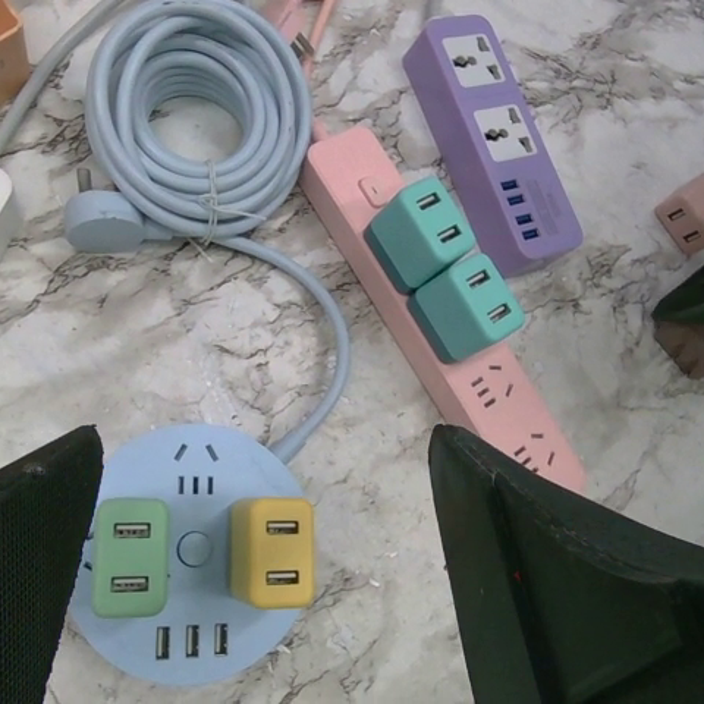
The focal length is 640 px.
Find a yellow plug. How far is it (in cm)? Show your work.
Pixel: (270, 521)
Edges: (272, 497), (272, 607)
Size in the image = 607 - 497 = 110 px
Real size: about 3.9 cm
Depth = focal length * real size / size in the image = 640 * 3.9 / 110 = 22.7 cm
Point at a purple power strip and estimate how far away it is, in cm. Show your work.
Pixel: (486, 135)
Edges: (444, 160), (533, 123)
Size in the image = sqrt((533 - 444)^2 + (160 - 123)^2) = 96 px
Real size: about 5.7 cm
Depth = focal length * real size / size in the image = 640 * 5.7 / 96 = 38.0 cm
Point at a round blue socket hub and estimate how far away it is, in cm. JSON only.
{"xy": [188, 465], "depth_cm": 27.6}
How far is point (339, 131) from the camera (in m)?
0.38
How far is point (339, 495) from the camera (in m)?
0.32
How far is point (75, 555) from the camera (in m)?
0.13
